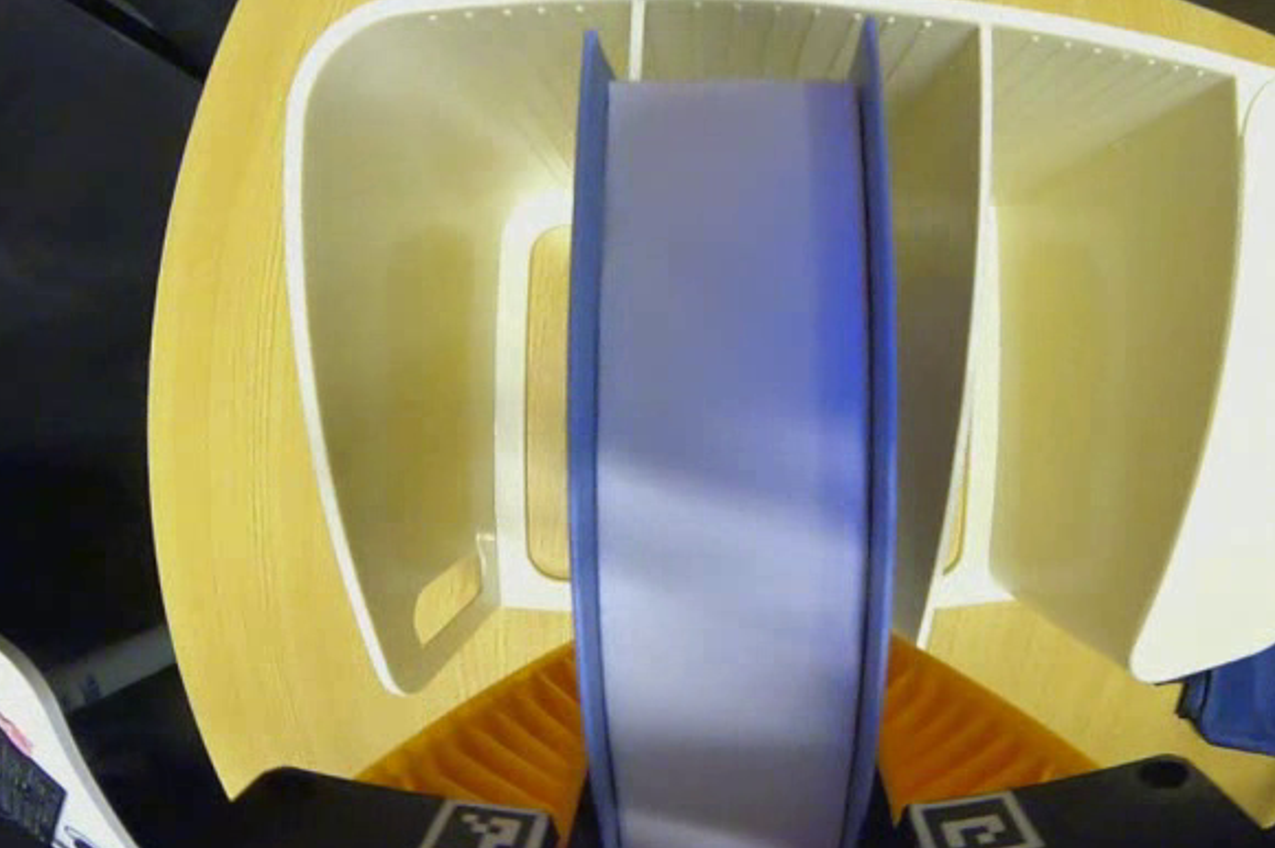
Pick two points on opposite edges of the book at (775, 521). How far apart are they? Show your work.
Actual size ≈ 4.5 cm
Opposite edges: (570, 521), (893, 521)
Size in pixels = 893 - 570 = 323 px
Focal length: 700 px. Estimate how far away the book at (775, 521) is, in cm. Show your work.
Depth = focal length * actual size / size in pixels = 700 * 4.5 / 323 = 9.8 cm
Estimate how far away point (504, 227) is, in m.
0.28
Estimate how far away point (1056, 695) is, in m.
0.30
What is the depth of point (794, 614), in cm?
9.1
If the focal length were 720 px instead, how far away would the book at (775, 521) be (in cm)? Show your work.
Depth = focal length * actual size / size in pixels = 720 * 4.5 / 323 = 10.0 cm
